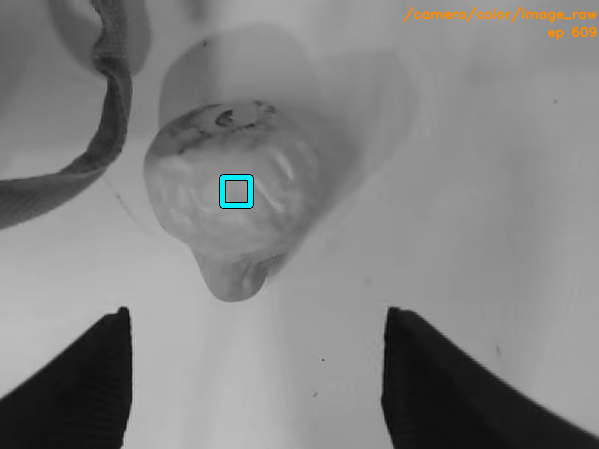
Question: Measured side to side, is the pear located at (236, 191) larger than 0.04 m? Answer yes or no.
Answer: yes

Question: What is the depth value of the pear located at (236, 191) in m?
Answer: 0.188

